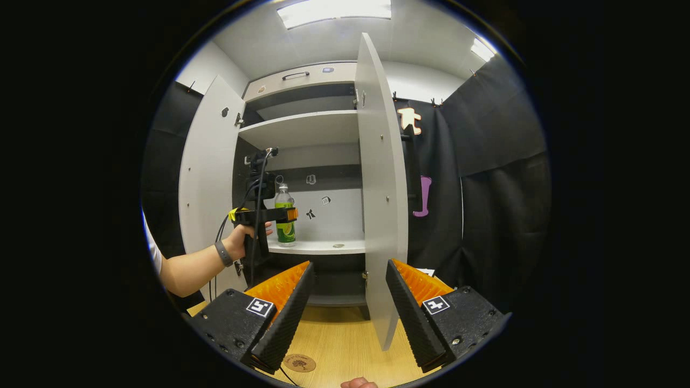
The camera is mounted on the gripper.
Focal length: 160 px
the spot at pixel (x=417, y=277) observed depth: 10.8 centimetres
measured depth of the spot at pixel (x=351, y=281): 59.3 centimetres
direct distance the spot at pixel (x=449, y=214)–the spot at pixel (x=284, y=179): 97.5 centimetres
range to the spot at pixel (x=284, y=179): 73.5 centimetres
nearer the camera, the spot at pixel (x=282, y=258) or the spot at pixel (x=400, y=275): The spot at pixel (x=400, y=275)
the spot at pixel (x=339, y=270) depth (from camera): 70.0 centimetres
